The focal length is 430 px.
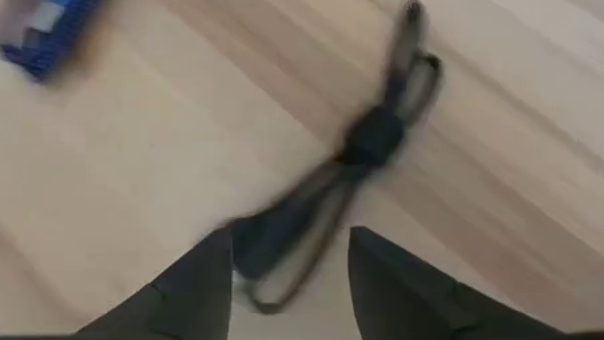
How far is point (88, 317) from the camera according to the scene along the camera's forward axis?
160 millimetres

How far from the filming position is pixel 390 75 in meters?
0.157

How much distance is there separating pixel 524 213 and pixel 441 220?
0.083 ft

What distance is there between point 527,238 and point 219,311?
110 millimetres

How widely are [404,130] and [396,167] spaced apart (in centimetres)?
1.3

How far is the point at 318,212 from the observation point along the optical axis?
0.155 metres

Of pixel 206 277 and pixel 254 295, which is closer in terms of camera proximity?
pixel 206 277

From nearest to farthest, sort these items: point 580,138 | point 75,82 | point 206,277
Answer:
1. point 206,277
2. point 580,138
3. point 75,82

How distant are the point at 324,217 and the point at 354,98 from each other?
0.144ft

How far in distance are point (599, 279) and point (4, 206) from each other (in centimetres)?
21.9

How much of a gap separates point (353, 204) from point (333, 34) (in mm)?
63

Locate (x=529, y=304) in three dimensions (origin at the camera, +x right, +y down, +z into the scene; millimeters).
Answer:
(71, 42, 144)

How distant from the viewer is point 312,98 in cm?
16.0

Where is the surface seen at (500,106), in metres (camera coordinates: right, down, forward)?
(0.066, -0.021, 0.152)

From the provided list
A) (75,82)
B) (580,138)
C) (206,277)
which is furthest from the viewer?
(75,82)

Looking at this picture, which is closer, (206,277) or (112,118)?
(206,277)

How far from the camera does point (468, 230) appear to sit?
14.9 cm

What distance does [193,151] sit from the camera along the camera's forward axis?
0.534 feet

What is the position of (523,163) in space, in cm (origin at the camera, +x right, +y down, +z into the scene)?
(7.2, -0.2, 15.0)

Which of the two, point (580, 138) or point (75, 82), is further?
point (75, 82)

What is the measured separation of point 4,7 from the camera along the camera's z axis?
17.9 cm

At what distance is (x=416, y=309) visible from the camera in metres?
0.074

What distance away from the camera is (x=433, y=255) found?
0.490ft
